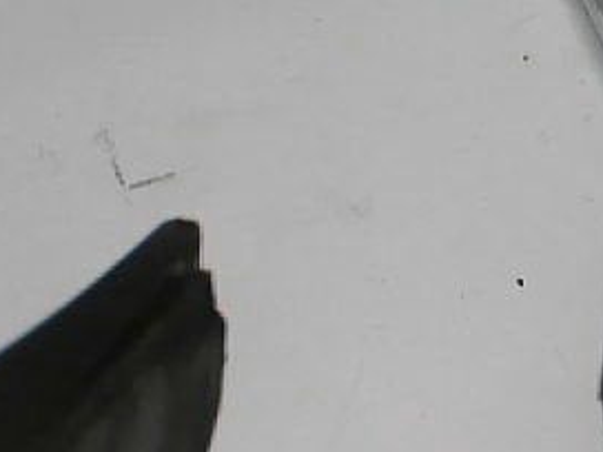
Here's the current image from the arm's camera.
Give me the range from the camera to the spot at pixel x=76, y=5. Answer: 45.3 centimeters
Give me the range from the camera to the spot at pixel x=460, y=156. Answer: 42.0 centimeters
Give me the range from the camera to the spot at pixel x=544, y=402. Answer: 38.4 centimeters
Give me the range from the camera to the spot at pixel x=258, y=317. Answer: 40.0 centimeters
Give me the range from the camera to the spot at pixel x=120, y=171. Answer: 42.4 centimeters
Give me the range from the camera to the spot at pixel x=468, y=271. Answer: 40.2 centimeters
